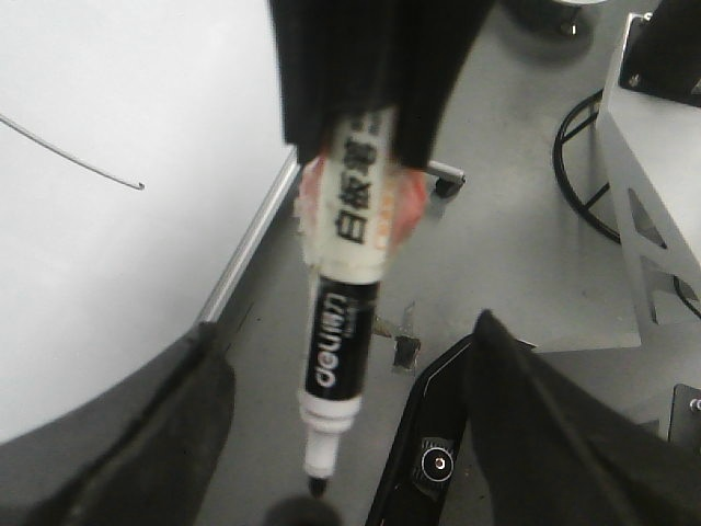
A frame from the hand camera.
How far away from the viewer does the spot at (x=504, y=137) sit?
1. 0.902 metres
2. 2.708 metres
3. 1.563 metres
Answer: 3
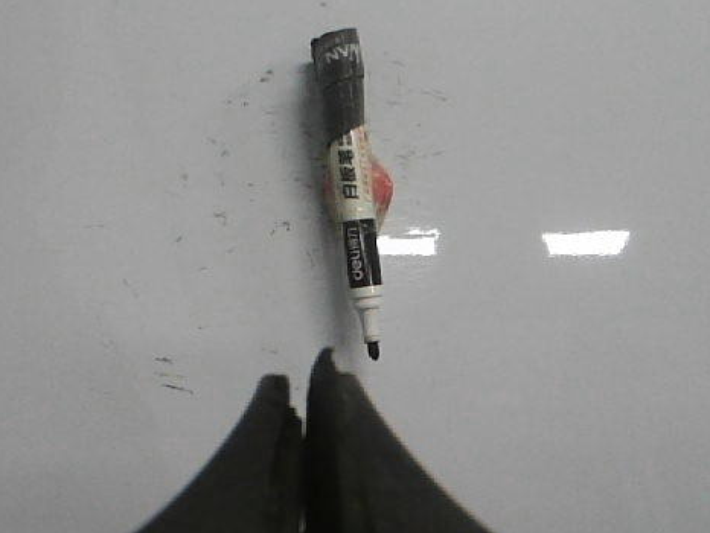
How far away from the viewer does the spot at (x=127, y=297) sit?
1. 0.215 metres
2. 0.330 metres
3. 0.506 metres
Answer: 2
